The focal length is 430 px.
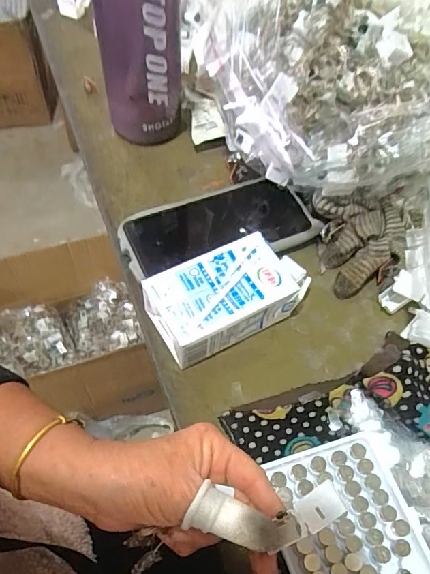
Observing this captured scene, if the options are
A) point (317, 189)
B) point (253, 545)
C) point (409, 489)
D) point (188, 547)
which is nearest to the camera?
point (253, 545)

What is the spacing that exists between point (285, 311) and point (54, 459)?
0.214 m

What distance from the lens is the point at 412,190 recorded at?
45.3cm

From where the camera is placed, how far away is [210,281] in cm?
34.3

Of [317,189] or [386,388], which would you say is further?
[317,189]

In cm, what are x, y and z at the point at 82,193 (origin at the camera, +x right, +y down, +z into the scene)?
(-39.5, -24.0, 140.4)

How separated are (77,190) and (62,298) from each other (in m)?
0.500

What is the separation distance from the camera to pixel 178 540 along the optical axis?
232 millimetres

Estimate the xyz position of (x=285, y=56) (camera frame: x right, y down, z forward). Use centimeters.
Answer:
(5.8, -17.5, 42.4)

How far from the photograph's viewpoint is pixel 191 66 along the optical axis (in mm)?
570

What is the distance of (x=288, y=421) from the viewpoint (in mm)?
314

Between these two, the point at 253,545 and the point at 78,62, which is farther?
the point at 78,62

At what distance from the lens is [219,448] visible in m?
0.250

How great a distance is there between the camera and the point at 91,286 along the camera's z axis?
99.7 centimetres

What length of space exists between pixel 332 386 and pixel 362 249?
138mm

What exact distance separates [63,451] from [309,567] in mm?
172

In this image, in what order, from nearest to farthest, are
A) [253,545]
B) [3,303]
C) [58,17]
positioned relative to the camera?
[253,545]
[58,17]
[3,303]

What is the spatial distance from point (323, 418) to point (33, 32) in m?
1.446

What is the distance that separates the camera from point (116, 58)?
44.8cm

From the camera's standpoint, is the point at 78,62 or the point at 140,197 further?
the point at 78,62

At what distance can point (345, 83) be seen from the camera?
414mm

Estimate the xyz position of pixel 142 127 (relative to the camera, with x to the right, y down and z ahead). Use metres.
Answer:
(-0.070, -0.138, 0.473)

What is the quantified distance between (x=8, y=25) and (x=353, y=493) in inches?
57.97
